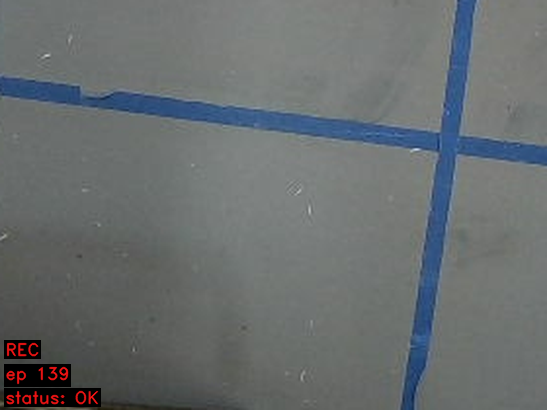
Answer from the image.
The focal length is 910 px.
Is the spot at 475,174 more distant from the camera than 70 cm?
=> no
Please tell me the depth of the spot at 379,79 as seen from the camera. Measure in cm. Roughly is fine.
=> 46 cm
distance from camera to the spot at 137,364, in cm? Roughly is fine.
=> 49 cm
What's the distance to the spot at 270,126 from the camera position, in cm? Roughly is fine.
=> 47 cm
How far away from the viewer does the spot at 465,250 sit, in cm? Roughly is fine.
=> 47 cm
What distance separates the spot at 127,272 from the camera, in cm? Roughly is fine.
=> 48 cm
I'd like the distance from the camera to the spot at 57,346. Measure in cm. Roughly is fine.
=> 49 cm
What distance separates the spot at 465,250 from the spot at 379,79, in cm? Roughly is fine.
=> 10 cm
